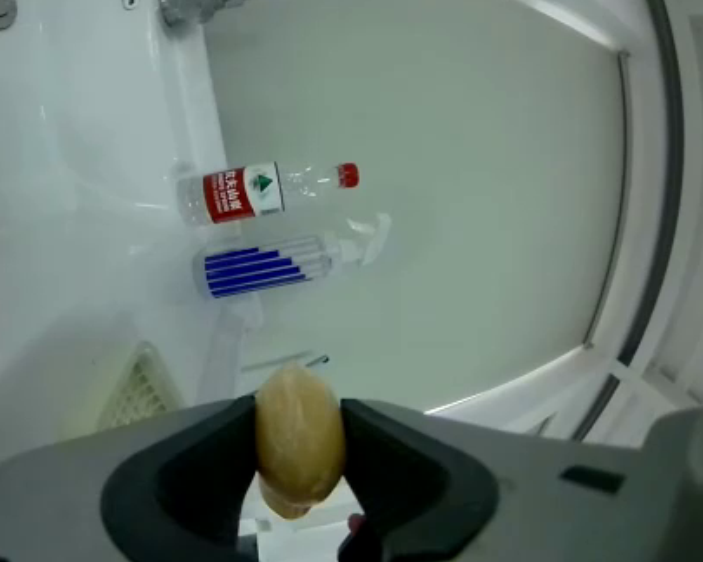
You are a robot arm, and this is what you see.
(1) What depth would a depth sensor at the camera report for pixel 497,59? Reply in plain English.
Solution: Its depth is about 595 mm.
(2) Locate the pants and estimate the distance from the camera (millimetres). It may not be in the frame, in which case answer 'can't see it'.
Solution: can't see it
